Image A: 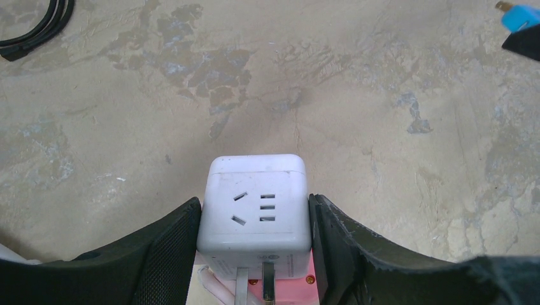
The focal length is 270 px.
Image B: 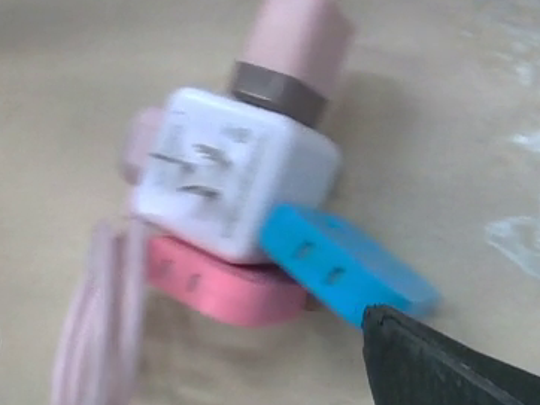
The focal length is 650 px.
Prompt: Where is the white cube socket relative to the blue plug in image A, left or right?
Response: left

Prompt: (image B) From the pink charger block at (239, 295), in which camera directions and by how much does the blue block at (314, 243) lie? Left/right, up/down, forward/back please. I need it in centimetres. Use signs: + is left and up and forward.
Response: [-2.3, 1.9, -1.5]

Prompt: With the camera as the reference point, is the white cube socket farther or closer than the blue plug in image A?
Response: closer

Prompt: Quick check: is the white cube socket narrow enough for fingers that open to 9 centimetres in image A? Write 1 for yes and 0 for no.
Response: 1

